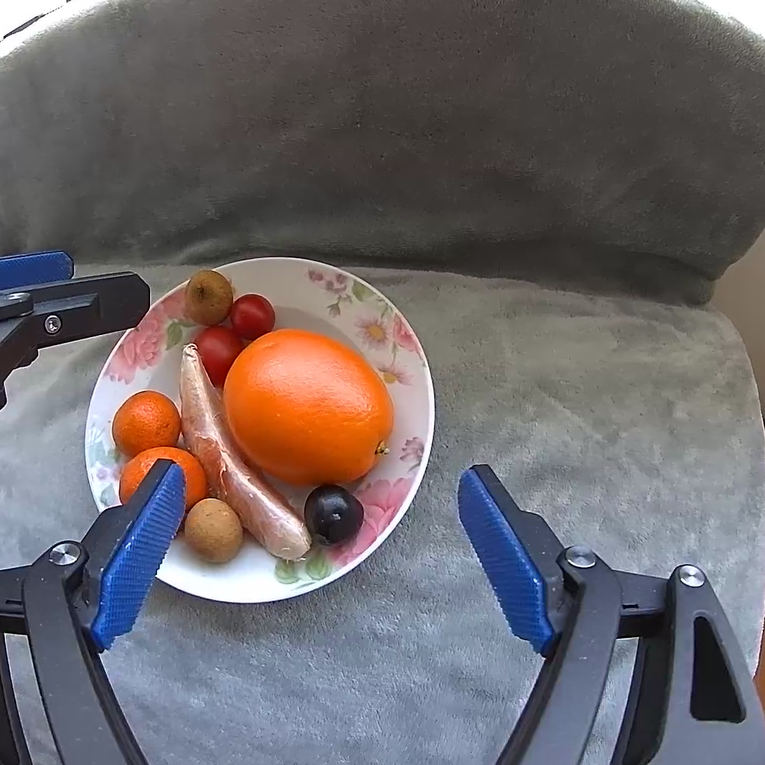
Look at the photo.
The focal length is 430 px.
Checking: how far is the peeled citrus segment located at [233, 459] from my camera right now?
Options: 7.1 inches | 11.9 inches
7.1 inches
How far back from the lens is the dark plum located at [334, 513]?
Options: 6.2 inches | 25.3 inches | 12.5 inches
6.2 inches
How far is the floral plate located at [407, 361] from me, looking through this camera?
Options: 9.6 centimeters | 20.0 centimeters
20.0 centimeters
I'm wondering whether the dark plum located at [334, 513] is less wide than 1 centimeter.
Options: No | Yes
No
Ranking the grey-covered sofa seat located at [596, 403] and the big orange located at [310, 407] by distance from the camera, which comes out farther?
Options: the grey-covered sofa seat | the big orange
the grey-covered sofa seat
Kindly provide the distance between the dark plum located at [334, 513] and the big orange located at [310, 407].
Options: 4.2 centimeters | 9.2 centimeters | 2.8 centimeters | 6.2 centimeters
4.2 centimeters
